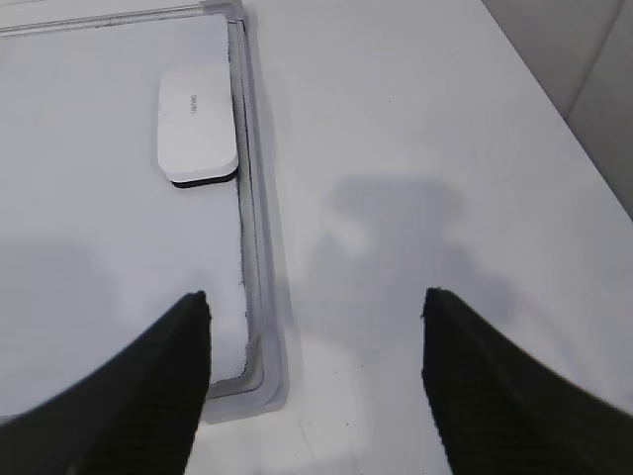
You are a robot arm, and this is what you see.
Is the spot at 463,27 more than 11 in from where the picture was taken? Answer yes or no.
Yes
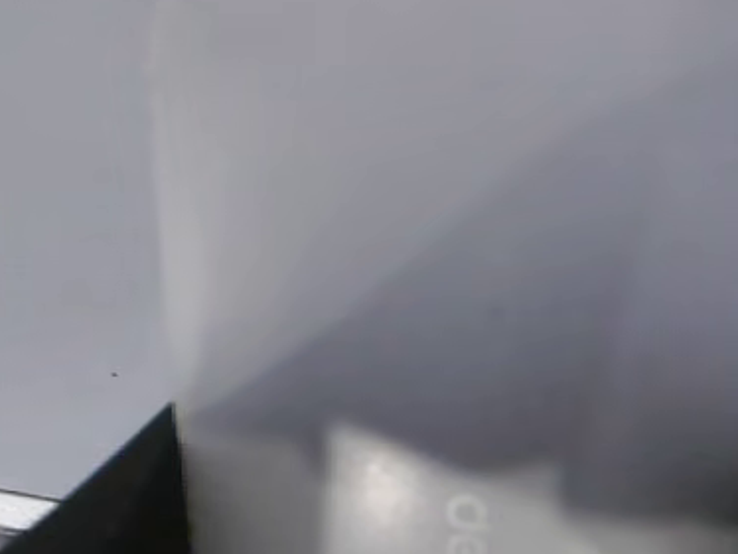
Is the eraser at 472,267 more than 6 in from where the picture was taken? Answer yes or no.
No
